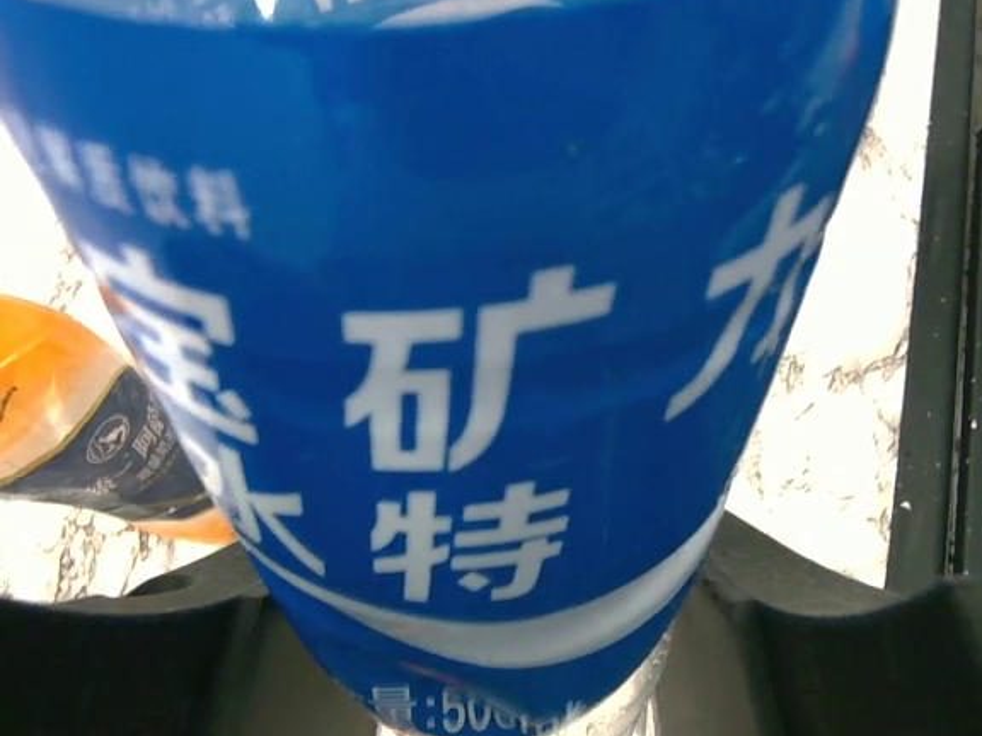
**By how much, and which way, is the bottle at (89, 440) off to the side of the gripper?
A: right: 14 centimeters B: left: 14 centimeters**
B

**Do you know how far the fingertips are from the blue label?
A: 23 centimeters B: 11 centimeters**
B

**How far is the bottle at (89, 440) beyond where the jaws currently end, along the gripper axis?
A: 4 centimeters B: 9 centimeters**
A

